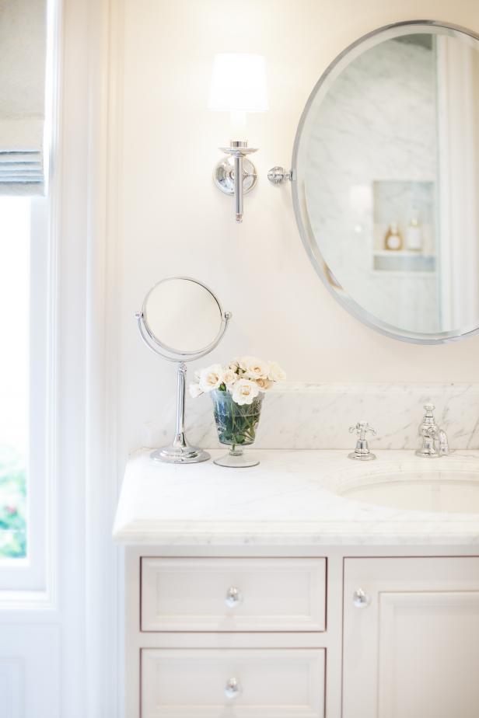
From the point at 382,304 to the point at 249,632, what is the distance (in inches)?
32.8

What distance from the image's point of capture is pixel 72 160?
1612 millimetres

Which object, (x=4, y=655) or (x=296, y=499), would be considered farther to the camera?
(x=4, y=655)

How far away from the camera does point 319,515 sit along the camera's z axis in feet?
3.72

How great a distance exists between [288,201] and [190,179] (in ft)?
0.79

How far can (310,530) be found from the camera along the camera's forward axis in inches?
43.1

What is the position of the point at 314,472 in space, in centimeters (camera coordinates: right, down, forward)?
(16, 24, 142)

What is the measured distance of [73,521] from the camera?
5.41 ft

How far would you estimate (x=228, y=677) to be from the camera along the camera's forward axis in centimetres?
112

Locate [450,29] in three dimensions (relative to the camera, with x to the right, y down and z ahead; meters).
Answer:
(0.50, -0.79, 1.61)

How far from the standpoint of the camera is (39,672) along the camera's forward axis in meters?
1.65

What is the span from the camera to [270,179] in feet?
5.28

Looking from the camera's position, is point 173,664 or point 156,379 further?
point 156,379

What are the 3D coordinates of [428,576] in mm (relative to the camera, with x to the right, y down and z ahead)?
(315, 364, 1130)

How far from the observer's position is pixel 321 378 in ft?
5.41

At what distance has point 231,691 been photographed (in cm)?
111

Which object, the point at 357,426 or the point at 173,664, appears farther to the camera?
the point at 357,426

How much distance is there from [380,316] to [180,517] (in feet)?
2.49

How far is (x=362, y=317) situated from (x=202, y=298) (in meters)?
0.39

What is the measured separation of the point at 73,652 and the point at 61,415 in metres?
0.59

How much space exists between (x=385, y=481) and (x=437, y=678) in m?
0.44
